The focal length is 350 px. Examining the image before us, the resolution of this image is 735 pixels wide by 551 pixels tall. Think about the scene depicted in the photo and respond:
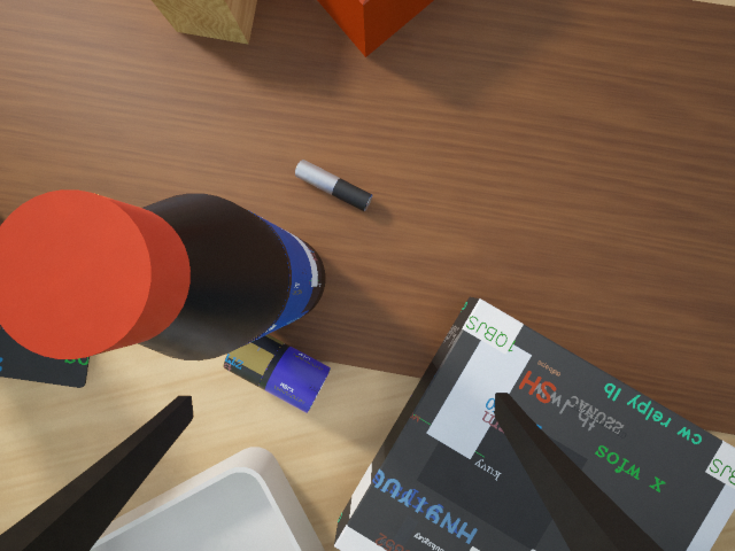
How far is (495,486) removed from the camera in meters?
0.177

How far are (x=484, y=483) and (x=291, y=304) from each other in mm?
136

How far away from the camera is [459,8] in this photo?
0.203 meters

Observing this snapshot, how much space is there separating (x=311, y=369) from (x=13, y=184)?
20.9 cm

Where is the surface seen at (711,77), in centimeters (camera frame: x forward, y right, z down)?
(19.8, 19.3, -11.1)

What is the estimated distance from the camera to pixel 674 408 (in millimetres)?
196

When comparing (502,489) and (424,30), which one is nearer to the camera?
(502,489)

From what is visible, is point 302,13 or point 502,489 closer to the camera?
point 502,489

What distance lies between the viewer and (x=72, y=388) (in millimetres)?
208

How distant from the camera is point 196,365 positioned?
206 mm

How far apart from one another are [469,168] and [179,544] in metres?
0.272

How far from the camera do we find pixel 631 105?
7.84 inches

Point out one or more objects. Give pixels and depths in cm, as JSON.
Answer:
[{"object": "bottle", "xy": [141, 276], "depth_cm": 6.2}, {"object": "box", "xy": [480, 480], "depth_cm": 17.7}, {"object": "battery", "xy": [279, 371], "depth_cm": 17.7}]

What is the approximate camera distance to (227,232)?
3.62 inches

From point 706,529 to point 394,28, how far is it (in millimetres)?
306

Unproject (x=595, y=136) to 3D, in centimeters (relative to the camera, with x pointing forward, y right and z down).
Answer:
(19.9, 12.9, -7.9)

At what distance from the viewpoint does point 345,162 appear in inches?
8.00
